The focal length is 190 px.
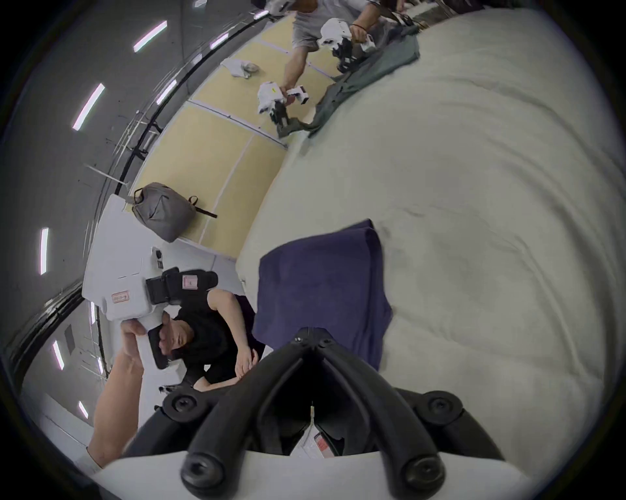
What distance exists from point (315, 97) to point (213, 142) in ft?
3.271

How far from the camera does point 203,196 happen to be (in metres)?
1.102

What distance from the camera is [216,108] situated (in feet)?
3.353

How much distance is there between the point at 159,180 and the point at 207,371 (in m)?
1.228

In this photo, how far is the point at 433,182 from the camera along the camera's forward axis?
19.2 cm

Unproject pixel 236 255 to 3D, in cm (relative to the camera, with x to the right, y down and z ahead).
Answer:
(-54.4, 3.3, 125.1)

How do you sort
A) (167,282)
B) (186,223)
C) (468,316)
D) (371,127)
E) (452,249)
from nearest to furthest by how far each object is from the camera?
(468,316)
(452,249)
(167,282)
(371,127)
(186,223)

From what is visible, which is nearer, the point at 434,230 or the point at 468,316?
the point at 468,316

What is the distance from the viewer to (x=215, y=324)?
793 mm

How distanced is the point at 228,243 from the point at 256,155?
2.249ft

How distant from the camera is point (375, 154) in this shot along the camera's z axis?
30.7cm

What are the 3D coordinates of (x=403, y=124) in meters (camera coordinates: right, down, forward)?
(0.165, -0.231, 0.264)

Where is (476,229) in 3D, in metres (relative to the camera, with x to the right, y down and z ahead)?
(0.160, -0.021, 0.136)

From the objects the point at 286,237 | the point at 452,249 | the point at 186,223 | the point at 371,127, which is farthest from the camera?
the point at 186,223

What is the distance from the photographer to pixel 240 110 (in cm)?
110.7

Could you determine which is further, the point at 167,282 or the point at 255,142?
the point at 255,142

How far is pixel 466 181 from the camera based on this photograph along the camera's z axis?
0.152 metres

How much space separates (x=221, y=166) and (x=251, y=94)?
0.692 metres

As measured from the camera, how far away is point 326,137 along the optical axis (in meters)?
0.567

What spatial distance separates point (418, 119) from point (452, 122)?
76mm

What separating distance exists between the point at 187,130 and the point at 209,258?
3.443 ft

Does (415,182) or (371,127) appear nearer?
(415,182)

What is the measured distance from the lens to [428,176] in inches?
7.86
